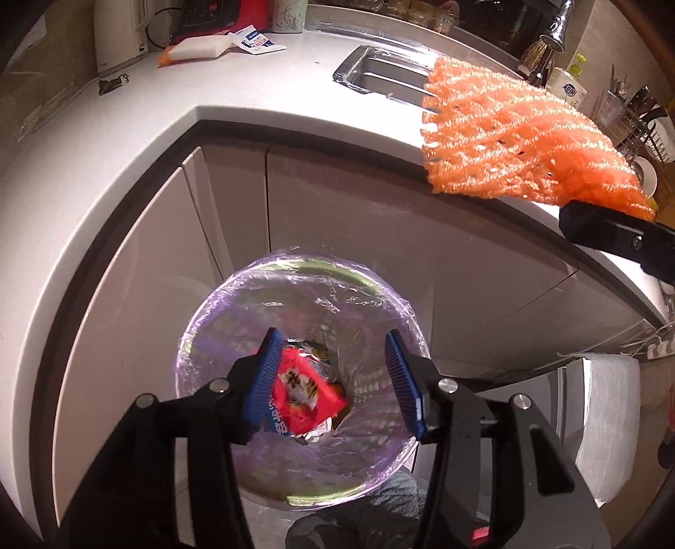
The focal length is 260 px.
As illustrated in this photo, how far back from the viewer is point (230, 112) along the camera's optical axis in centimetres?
18.8

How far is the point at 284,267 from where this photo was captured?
280 mm

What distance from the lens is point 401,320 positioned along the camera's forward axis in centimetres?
27.5

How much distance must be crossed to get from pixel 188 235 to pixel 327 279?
173 mm

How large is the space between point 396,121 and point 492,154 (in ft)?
0.553

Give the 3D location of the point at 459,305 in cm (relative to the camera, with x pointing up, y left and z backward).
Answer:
(-5.0, -20.9, -39.1)

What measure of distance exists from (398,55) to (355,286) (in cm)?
57.0

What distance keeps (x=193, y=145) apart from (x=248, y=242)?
18.3cm

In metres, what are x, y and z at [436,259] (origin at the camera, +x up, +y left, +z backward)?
(0.019, -0.133, -0.314)

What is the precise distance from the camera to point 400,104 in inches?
9.10

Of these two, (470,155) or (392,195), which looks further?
(392,195)

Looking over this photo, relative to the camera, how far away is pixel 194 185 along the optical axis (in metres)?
0.252

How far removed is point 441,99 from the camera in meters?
0.071

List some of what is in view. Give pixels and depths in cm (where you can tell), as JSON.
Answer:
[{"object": "white counter", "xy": [262, 72], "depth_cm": 23.8}, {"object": "red snack wrapper", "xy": [306, 395]}, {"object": "cabinet doors", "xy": [338, 220], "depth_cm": 29.8}]

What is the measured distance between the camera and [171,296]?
0.851ft

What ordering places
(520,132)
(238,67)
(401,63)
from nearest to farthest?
(520,132), (238,67), (401,63)

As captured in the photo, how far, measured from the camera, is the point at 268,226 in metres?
0.339

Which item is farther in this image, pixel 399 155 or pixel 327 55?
pixel 327 55
